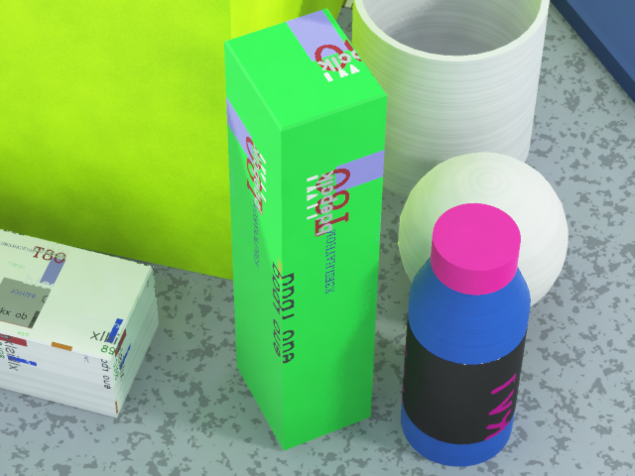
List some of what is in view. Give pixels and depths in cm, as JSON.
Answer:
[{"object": "box", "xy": [305, 222], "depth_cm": 64.4}]

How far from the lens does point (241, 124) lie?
644 millimetres

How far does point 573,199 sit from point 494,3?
0.291 feet

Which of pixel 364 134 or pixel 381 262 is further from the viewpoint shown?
pixel 381 262

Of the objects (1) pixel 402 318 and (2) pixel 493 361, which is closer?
(2) pixel 493 361

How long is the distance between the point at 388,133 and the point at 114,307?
14.1 centimetres

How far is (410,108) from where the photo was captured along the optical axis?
30.80 inches

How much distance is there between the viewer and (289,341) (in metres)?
0.690

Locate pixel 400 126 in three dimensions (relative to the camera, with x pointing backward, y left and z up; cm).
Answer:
(-79.3, -3.3, 4.5)

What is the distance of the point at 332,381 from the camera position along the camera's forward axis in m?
0.721

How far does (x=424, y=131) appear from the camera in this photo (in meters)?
0.789

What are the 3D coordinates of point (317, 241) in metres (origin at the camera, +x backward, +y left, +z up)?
(-0.655, 0.000, -0.001)

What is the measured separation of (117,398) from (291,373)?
3.05 inches

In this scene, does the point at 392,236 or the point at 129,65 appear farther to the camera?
the point at 392,236

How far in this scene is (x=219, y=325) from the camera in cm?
77.9

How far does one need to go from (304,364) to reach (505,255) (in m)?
0.089

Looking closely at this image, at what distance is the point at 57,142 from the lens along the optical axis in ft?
2.479

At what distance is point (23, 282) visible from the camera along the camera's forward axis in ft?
2.440
